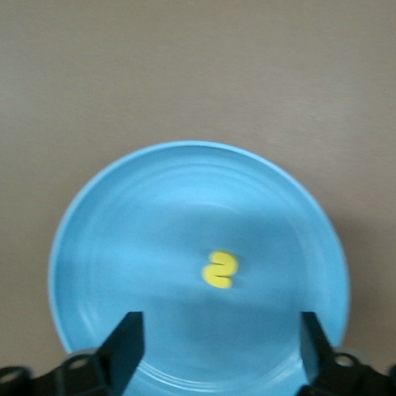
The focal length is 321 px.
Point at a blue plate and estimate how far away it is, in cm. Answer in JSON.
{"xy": [140, 223], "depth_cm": 22.1}
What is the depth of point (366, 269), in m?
0.220
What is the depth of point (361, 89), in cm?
21.0
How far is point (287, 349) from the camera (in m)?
0.218
